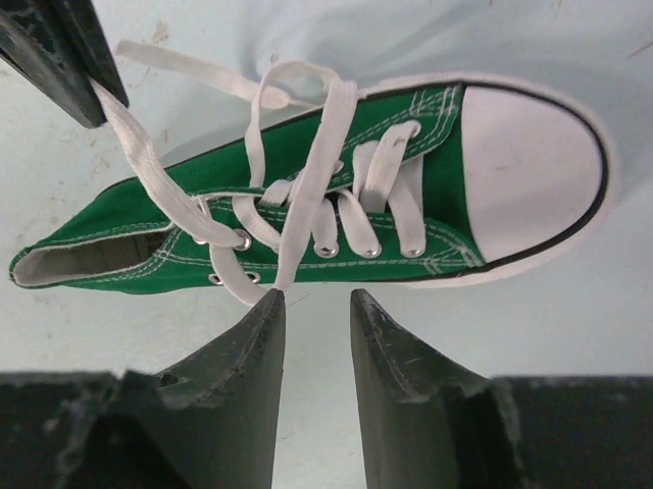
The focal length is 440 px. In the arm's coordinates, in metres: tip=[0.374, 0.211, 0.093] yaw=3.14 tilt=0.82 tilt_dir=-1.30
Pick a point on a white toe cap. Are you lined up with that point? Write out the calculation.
White toe cap: pixel (535, 172)
Going straight down, the gripper lands at: (341, 279)
Offset right in the image: about 0.074 m
Offset up in the image: about 0.042 m
Image right, in the arm's axes = (cos(yaw), sin(yaw)) = (cos(3.14), sin(3.14)) = (-1.000, 0.002)
Image up, in the arm's axes = (-sin(yaw), cos(yaw)) = (-0.002, -1.000)
Move = offset right * image right + offset up * image up = 0.074 * (-1.000, 0.002) + 0.042 * (-0.002, -1.000) = (-0.074, -0.042) m
Goal = tip + move = (0.374, 0.211) + (-0.074, -0.042) = (0.300, 0.169) m
Length of the move = sqrt((-0.074)^2 + (-0.042)^2) = 0.085 m
Lined up (within 0.02 m)? 0.085 >= 0.02, so no
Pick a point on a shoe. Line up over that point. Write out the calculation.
Shoe: pixel (433, 180)
Going straight down, the gripper lands at: (341, 279)
Offset right in the image: about 0.037 m
Offset up in the image: about 0.040 m
Image right, in the arm's axes = (cos(yaw), sin(yaw)) = (cos(3.14), sin(3.14)) = (-1.000, 0.002)
Image up, in the arm's axes = (-sin(yaw), cos(yaw)) = (-0.002, -1.000)
Move = offset right * image right + offset up * image up = 0.037 * (-1.000, 0.002) + 0.040 * (-0.002, -1.000) = (-0.037, -0.040) m
Goal = tip + move = (0.374, 0.211) + (-0.037, -0.040) = (0.337, 0.171) m
Length of the move = sqrt((-0.037)^2 + (-0.040)^2) = 0.054 m
Already lined up (within 0.02 m)? 0.054 >= 0.02, so no
